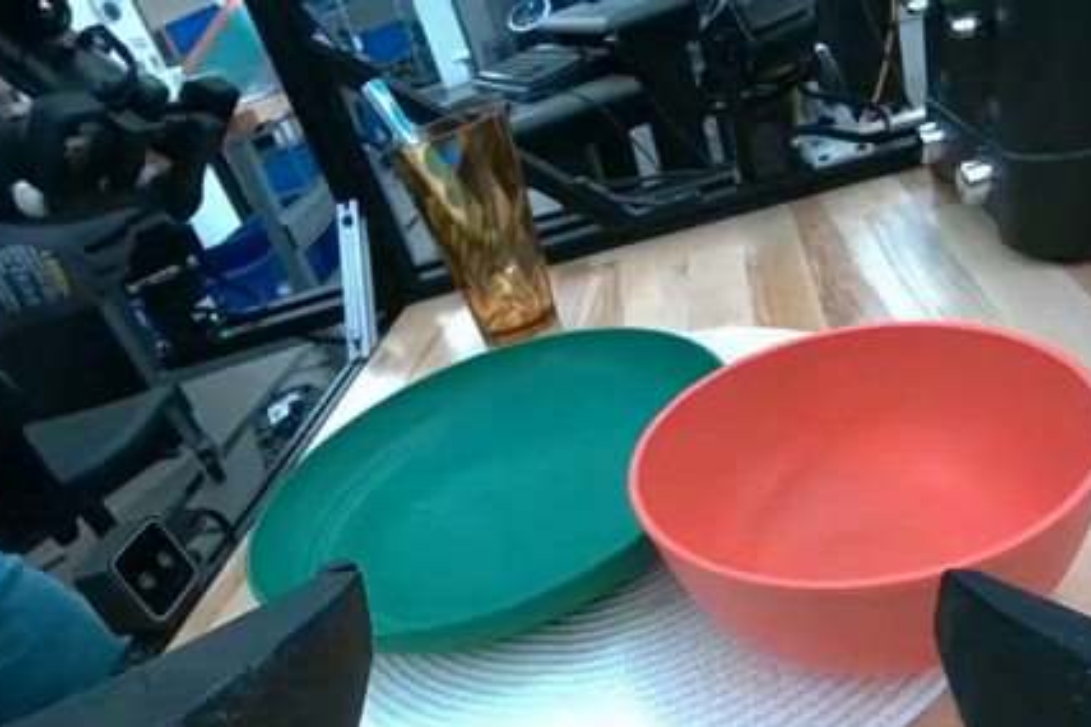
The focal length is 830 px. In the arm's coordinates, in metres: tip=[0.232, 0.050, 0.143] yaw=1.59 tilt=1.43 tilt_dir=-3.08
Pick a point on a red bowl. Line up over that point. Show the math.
Red bowl: at (867, 485)
Going straight down, the gripper lands: below the picture
Error right in the picture: about 0.068 m
Error up in the picture: about 0.198 m
Picture right, in the arm's axes = (cos(yaw), sin(yaw)) = (cos(1.59), sin(1.59)) = (-0.019, 1.000)
Picture up, in the arm's axes = (-sin(yaw), cos(yaw)) = (-1.000, -0.019)
Move = error right * picture right + error up * picture up = 0.068 * (-0.019, 1.000) + 0.198 * (-1.000, -0.019) = (-0.199, 0.064) m
Target = tip + move = (0.232, 0.050) + (-0.199, 0.064) = (0.033, 0.114) m
Distance to move = sqrt((-0.199)^2 + 0.064^2) = 0.209 m
Lined up already (within 0.02 m)? 0.209 >= 0.02, so no
